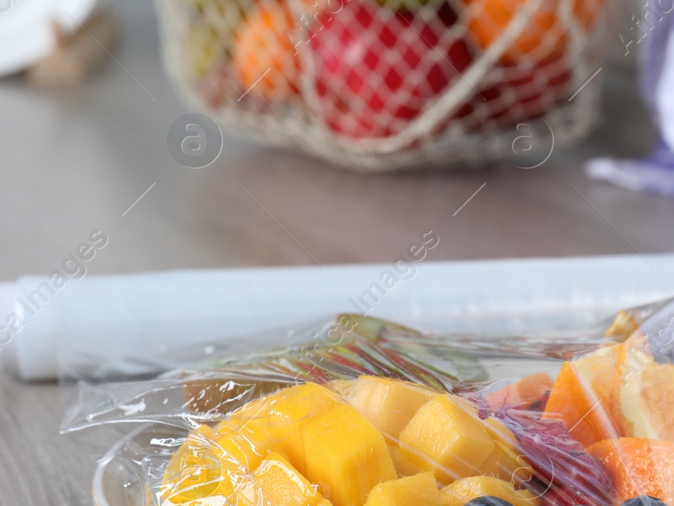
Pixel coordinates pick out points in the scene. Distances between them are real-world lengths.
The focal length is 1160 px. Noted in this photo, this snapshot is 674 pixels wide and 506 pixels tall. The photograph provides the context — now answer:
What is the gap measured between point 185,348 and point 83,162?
1.83ft

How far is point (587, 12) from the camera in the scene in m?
0.97

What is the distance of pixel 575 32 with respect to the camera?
95 centimetres

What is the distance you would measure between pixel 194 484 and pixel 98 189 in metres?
0.64

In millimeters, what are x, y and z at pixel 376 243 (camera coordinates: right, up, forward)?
(29, 6, 837)

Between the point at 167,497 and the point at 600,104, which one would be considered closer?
the point at 167,497

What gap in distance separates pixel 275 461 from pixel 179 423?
70mm

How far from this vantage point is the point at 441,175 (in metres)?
1.02

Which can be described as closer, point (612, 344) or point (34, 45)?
point (612, 344)

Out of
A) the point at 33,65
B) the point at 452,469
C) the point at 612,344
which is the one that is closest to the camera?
the point at 452,469

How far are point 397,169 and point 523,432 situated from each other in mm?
668

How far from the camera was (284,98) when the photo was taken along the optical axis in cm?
102

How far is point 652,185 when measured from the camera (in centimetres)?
96

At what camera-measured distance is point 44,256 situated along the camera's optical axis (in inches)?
31.7

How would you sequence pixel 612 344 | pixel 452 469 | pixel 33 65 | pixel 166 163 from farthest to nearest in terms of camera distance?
pixel 33 65 → pixel 166 163 → pixel 612 344 → pixel 452 469

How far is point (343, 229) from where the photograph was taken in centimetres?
87

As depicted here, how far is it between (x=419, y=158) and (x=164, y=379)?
1.84 ft

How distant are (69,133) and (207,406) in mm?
821

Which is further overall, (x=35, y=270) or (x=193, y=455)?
(x=35, y=270)

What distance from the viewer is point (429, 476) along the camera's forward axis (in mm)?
344

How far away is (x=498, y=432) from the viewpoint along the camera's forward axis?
14.3 inches

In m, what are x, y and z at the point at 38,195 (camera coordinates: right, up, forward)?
(-0.25, 0.05, 0.96)

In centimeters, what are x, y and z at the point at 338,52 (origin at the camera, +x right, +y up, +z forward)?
(0, 16, 93)
